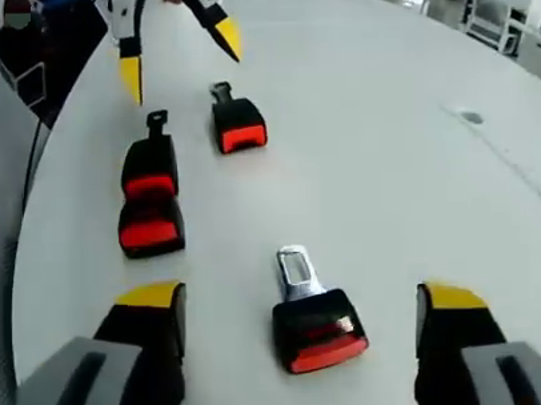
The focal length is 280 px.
Checking: how far is the spot at pixel [212, 221] from my camera right now? Use a full sentence. Answer: Seen from the camera, the spot at pixel [212, 221] lies at a depth of 0.232 meters.
Is the spot at pixel [327, 35] nearer to the point the photo was taken from than the spot at pixel [164, 224]? (yes/no) Answer: no
Work out how far the spot at pixel [165, 215] is from the camera's viewpoint. Use a full sentence. Answer: The z-distance from the camera to the spot at pixel [165, 215] is 0.202 meters.
what is distance of the spot at pixel [525, 203] to the camera
Use a full sentence. Answer: The distance between the lens and the spot at pixel [525, 203] is 0.226 meters.
Estimate the camera's range to the spot at pixel [524, 196]. Use a full sentence. Answer: The camera sees the spot at pixel [524, 196] at a depth of 0.233 meters.
